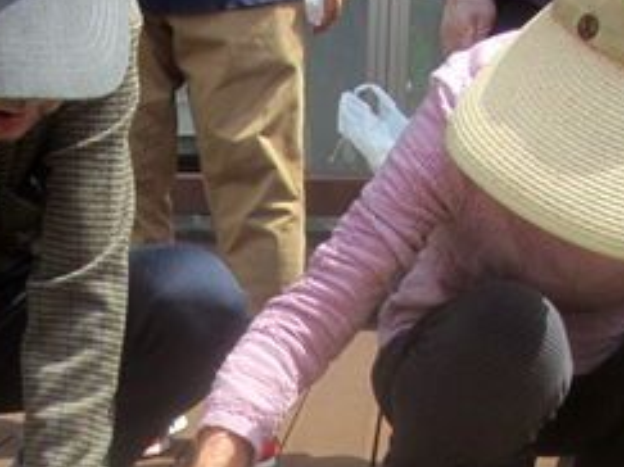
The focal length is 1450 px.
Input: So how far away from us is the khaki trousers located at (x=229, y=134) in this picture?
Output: Close to 238.2 centimetres.
